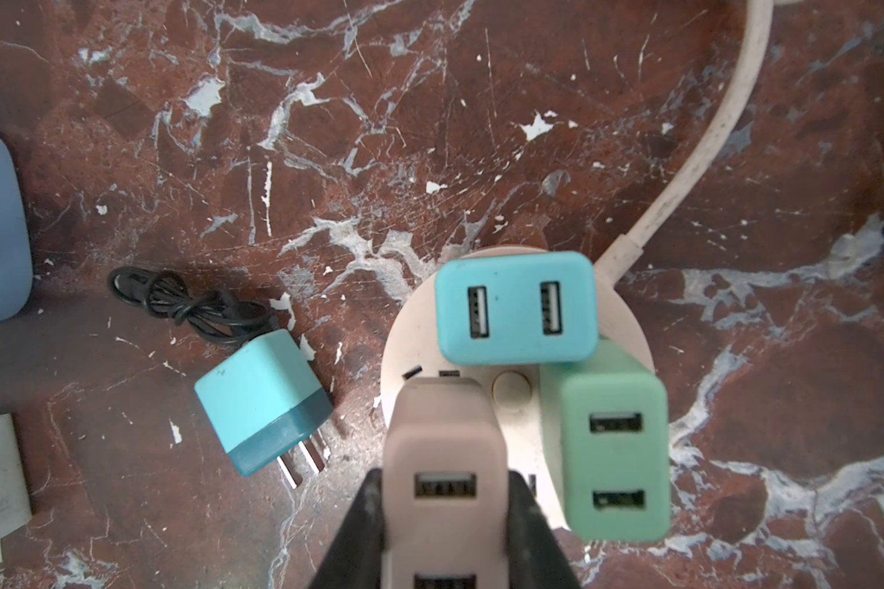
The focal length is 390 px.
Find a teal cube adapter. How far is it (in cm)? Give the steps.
Location: (517, 312)
Endpoints: (436, 314), (596, 304)
Size in pixels = √((596 - 436)² + (314 - 304)²) = 160 px
Real size ≈ 4.0 cm
Distance from the camera = focal length × real size / size in pixels = 390 × 4.0 / 160 = 9.8 cm
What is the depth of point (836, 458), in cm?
15.5
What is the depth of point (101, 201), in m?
0.198
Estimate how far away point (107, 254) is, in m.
0.199
